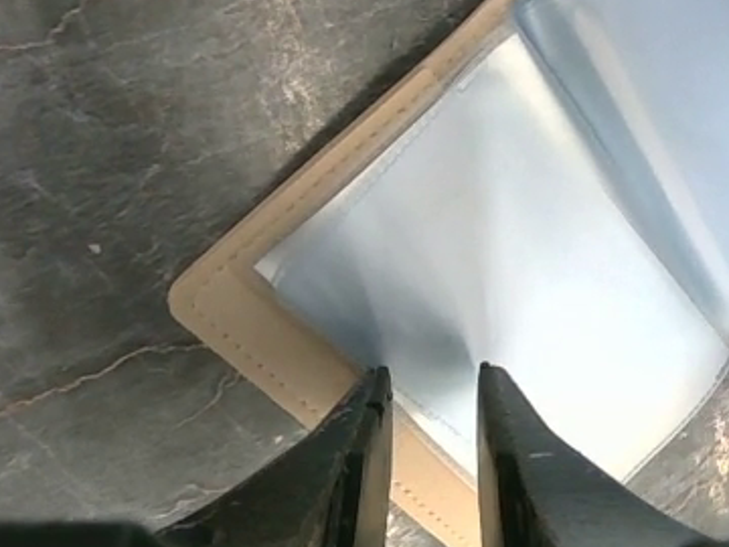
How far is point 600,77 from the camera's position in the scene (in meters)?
0.14

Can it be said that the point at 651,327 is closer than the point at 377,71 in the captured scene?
No

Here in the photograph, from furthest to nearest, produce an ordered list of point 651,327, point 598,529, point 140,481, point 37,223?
point 651,327, point 140,481, point 37,223, point 598,529

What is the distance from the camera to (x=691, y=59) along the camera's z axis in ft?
0.47

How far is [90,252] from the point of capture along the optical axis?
0.13 meters

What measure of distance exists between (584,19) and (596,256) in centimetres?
4.7

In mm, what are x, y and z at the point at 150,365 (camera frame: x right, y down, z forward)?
(-36, 16, 137)

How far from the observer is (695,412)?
19.4cm

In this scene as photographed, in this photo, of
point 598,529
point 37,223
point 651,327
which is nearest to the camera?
point 598,529

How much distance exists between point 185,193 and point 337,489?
0.193 feet

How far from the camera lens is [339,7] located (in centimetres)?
12.7

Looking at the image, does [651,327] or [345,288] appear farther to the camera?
[651,327]

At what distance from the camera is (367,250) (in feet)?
0.46

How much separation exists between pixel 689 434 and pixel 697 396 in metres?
0.01

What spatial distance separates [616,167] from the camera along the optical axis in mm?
150

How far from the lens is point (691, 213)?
158 millimetres

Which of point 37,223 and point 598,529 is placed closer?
point 598,529

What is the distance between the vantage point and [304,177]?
0.13 m

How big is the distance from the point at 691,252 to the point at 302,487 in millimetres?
108

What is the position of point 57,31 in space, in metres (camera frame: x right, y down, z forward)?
(-0.042, -0.033, 0.114)

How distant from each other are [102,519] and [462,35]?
0.10m

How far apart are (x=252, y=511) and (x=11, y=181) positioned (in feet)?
0.21

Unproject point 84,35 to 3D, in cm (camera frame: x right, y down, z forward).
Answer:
(-3.9, -3.3, 11.6)
